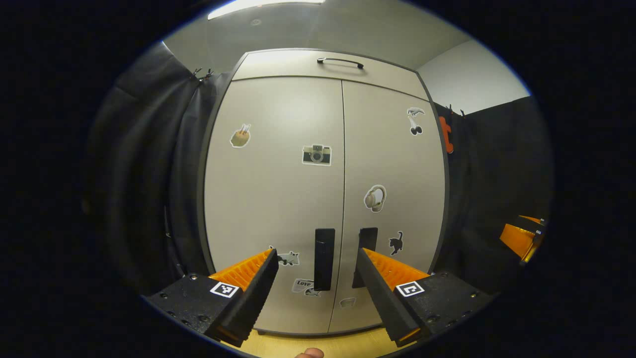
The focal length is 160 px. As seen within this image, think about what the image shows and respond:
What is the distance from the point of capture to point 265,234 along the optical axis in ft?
0.745

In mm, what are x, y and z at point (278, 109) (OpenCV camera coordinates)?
(-69, -142, 244)

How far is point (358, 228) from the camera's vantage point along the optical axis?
239 mm

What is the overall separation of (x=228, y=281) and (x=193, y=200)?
61.3 cm

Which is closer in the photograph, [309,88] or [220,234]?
[220,234]

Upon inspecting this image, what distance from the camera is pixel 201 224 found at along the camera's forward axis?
0.218 meters

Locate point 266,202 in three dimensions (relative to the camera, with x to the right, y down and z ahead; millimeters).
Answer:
(-77, 37, 230)

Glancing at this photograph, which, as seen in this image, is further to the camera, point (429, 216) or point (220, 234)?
point (429, 216)

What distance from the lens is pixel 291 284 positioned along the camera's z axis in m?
0.227

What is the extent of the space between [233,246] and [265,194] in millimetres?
124

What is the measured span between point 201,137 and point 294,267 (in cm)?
64.3

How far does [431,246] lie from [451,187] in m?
0.514

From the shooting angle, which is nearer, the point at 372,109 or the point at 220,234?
the point at 220,234

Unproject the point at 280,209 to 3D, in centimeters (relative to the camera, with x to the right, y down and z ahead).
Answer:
(-5.6, 4.7, 23.1)

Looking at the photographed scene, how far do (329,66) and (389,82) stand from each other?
0.478 feet

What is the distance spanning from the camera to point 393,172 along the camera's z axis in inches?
9.90

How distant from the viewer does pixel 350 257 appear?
9.27 inches

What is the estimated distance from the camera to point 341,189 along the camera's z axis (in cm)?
24.1

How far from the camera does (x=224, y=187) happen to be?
226 millimetres

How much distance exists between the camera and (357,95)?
26.2cm

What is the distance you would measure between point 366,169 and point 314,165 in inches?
3.36
